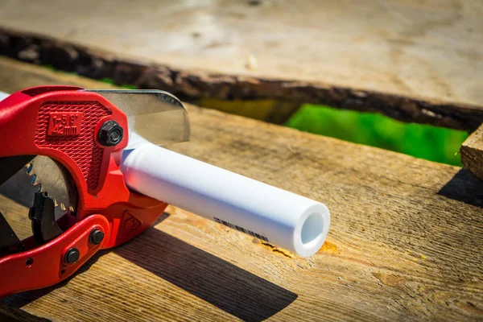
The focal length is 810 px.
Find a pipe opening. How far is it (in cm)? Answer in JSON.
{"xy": [311, 228], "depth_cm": 36.9}
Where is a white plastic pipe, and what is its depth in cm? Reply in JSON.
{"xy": [227, 197], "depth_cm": 37.0}
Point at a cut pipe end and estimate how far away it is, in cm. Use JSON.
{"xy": [311, 229], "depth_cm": 36.9}
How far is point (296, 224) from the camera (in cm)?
34.9
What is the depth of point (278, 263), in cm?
39.9
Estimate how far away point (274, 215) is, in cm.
35.4
